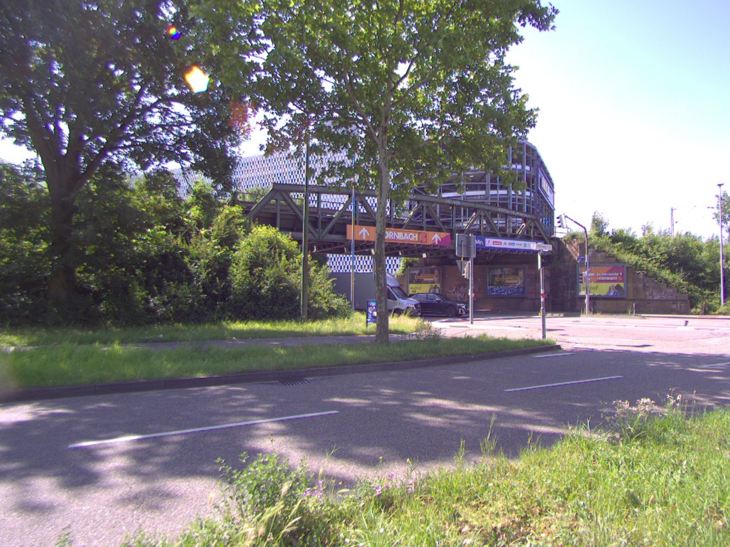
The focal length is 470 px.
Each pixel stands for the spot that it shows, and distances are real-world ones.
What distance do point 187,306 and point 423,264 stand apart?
31333 millimetres

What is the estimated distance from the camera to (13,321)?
55.5 ft

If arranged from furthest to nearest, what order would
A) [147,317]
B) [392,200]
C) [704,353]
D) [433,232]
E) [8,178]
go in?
[433,232]
[147,317]
[8,178]
[392,200]
[704,353]

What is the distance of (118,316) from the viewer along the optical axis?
60.7 ft

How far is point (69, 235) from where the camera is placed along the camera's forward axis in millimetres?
15572

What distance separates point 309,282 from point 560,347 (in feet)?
46.3

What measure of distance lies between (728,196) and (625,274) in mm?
18317

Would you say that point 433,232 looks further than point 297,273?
Yes

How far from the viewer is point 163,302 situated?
18799 millimetres

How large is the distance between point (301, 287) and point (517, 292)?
28.5 metres

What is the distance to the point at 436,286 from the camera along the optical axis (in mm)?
47066

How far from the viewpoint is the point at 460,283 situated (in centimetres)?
4611

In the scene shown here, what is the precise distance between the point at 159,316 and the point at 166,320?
0.31 meters

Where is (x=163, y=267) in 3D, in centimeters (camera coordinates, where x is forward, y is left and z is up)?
(2112, 896, 25)

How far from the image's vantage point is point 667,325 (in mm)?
22073

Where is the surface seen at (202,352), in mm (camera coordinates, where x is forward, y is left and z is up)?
(11072, 3819, -1799)

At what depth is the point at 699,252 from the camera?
1541 inches

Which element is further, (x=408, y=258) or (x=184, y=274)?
(x=408, y=258)

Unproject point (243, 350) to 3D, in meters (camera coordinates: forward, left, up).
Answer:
(11.41, 2.93, -1.80)

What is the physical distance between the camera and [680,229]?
4812cm

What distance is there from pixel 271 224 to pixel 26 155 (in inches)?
444

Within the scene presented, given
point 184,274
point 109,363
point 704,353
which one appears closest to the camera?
point 109,363

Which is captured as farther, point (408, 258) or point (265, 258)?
point (408, 258)
